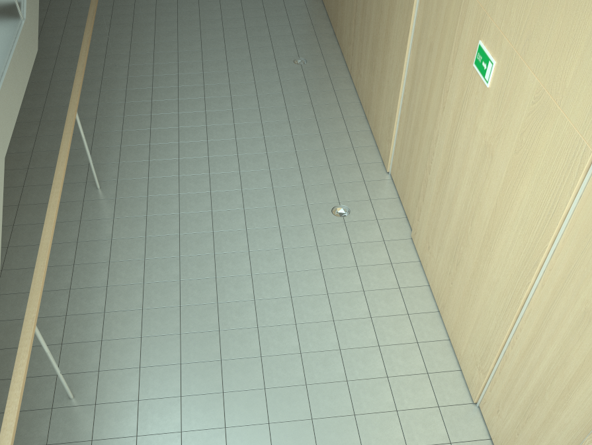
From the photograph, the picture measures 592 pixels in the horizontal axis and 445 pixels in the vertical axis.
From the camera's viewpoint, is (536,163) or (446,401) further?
(446,401)

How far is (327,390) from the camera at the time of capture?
4166 mm

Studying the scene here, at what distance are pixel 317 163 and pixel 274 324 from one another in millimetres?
2410

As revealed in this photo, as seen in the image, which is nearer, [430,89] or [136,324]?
[136,324]

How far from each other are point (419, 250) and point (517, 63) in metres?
2.06

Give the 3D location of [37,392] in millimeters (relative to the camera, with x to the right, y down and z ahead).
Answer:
(-1991, 1250, 4118)

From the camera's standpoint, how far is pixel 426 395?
4.14m

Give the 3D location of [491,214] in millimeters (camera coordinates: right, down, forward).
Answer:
(1278, -41, 3889)

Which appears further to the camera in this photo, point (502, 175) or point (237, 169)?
point (237, 169)

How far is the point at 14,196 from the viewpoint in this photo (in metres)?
6.09

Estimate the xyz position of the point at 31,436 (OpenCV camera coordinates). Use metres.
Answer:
(-1.93, 1.49, 3.80)

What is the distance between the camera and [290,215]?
5.89 meters

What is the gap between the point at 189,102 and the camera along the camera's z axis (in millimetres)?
7630

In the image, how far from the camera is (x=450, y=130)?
4659 millimetres

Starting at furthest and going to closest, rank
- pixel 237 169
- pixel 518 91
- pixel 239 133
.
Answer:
1. pixel 239 133
2. pixel 237 169
3. pixel 518 91

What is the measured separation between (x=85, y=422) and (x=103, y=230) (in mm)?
2237

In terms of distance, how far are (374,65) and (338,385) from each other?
13.0ft

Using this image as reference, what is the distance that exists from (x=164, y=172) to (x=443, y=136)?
3.04m

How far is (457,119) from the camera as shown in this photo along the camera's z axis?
452 centimetres

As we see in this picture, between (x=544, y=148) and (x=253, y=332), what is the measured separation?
97.9 inches

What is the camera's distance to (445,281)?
4.70 meters

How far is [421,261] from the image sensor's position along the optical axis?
5.33 metres

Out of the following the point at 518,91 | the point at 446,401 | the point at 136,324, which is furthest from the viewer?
the point at 136,324
